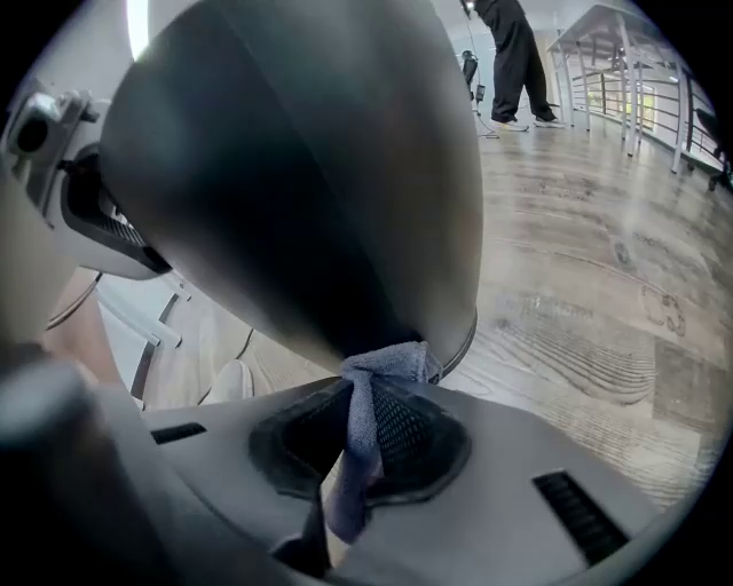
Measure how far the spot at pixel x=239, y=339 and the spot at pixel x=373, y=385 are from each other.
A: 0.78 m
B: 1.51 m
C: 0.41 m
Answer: C
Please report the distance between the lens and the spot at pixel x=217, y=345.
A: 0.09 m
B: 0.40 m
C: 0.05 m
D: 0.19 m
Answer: B
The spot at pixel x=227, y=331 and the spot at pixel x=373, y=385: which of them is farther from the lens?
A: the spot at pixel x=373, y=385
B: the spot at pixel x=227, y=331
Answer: B
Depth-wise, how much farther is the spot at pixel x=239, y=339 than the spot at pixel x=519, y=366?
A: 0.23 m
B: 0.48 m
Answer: A
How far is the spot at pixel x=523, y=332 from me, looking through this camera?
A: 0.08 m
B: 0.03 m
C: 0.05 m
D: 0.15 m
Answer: D
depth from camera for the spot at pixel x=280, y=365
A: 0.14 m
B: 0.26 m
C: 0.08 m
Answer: B
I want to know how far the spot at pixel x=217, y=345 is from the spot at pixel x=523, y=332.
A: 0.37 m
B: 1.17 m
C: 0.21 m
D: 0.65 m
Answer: D
